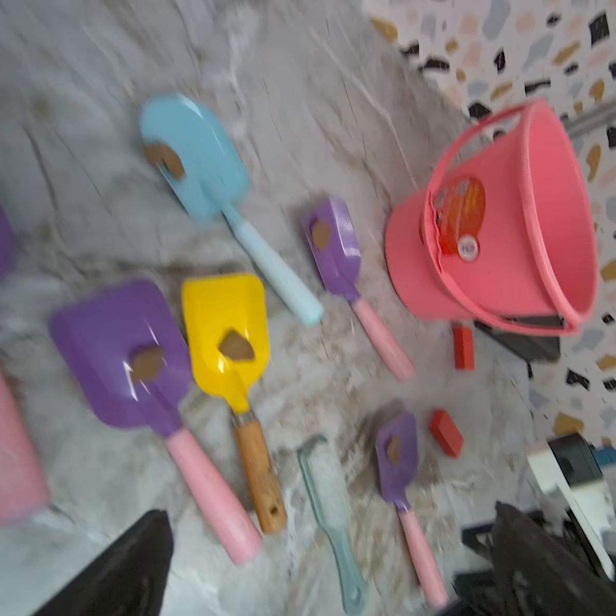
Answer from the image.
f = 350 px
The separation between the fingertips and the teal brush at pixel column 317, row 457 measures 24.4 cm.
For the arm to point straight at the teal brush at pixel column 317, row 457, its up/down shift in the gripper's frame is 16.4 cm down.
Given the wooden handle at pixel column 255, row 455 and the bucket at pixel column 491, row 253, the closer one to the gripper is the wooden handle.
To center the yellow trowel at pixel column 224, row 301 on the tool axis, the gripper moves 8.4 cm left and 2.0 cm down.
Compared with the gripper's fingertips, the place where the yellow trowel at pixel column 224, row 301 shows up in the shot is higher.
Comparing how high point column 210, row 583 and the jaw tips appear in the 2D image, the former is lower.
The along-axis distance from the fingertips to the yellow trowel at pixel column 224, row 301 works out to 19.2 cm.
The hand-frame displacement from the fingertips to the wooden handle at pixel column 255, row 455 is 5.8 cm left, 11.7 cm down and 13.7 cm forward.
